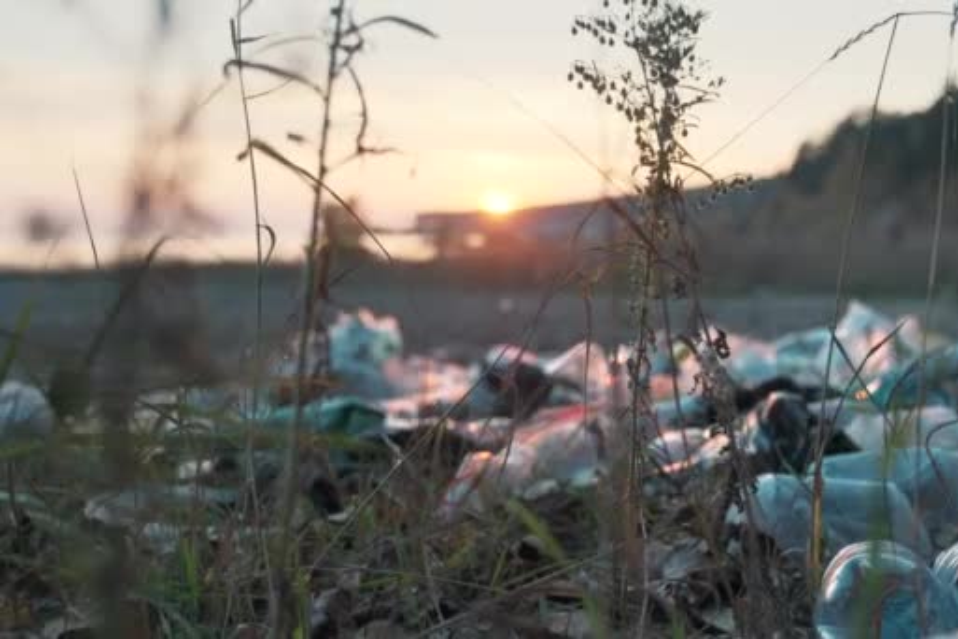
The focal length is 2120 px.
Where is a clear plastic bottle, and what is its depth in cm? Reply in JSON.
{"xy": [839, 514], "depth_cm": 229.0}
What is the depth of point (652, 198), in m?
1.900
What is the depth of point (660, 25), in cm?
189.9
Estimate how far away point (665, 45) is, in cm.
189.6
